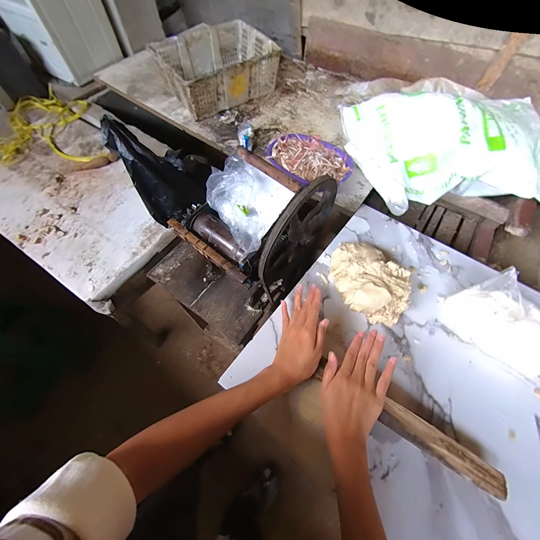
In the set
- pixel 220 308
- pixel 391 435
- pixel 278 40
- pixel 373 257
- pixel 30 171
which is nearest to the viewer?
pixel 391 435

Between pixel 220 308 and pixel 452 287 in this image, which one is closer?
pixel 452 287

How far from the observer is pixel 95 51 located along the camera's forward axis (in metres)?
1.188

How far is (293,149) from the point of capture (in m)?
0.892

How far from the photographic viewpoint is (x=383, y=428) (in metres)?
0.377

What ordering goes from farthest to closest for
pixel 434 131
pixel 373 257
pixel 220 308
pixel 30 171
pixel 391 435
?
pixel 30 171, pixel 434 131, pixel 220 308, pixel 373 257, pixel 391 435

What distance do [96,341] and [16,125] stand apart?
3.267 ft

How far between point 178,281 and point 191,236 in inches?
9.86

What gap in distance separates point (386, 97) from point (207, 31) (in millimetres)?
865

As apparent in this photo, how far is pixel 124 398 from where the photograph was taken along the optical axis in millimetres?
1198

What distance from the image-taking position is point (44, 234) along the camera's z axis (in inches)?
32.43

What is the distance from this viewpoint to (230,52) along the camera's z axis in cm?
124.4

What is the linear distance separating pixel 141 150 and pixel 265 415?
749mm

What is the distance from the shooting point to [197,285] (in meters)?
0.739

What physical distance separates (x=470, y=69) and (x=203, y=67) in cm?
118.0

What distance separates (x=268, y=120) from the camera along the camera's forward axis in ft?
3.585

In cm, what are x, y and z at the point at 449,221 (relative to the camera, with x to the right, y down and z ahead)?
(74.6, -20.1, 104.5)

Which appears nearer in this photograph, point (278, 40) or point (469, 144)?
point (469, 144)

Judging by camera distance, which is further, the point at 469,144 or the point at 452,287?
the point at 469,144

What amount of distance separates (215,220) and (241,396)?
0.370m

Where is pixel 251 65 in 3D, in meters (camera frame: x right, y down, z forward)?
(-0.076, -0.840, 1.033)

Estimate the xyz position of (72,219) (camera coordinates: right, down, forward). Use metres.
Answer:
(-0.676, -0.173, 0.861)

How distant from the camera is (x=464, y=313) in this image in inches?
17.37
